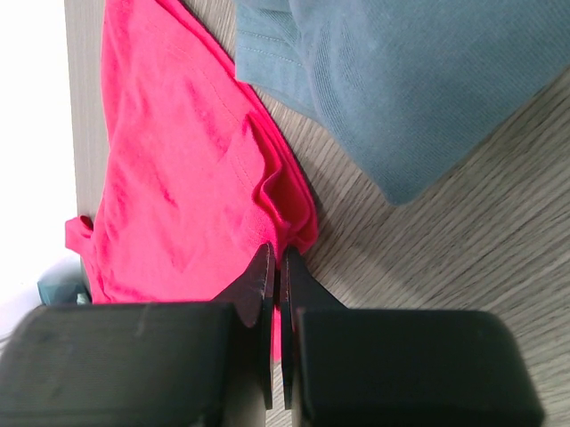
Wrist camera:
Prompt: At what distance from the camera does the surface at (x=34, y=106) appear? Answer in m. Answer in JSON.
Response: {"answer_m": 0.463}

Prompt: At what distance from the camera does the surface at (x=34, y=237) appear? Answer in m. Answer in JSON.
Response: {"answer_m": 0.642}

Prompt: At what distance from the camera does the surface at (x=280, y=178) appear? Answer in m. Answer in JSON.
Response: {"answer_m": 0.165}

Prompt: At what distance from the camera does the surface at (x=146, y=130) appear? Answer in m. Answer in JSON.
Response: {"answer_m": 0.266}

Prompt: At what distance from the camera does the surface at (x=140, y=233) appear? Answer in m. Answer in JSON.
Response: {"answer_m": 0.347}

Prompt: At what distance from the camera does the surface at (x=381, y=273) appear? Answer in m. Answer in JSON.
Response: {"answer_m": 0.142}

